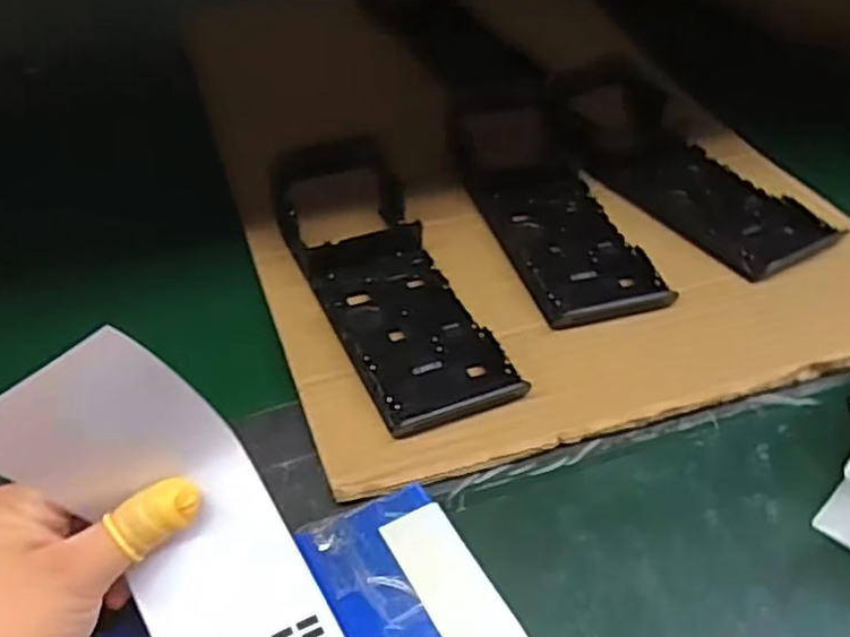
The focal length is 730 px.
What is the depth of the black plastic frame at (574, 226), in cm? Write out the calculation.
Endpoints: (465, 94), (620, 317)
Actual size ~ 18.0 cm
Size in the image = sqrt((620 - 465)**2 + (317 - 94)**2) = 272 px
Distance from the camera = focal length * actual size / size in the image = 730 * 18.0 / 272 = 48.3 cm
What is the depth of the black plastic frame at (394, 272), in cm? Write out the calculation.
Endpoints: (309, 145), (464, 418)
Actual size ~ 18.2 cm
Size in the image = sqrt((464 - 309)**2 + (418 - 145)**2) = 314 px
Distance from the camera = focal length * actual size / size in the image = 730 * 18.2 / 314 = 42.3 cm
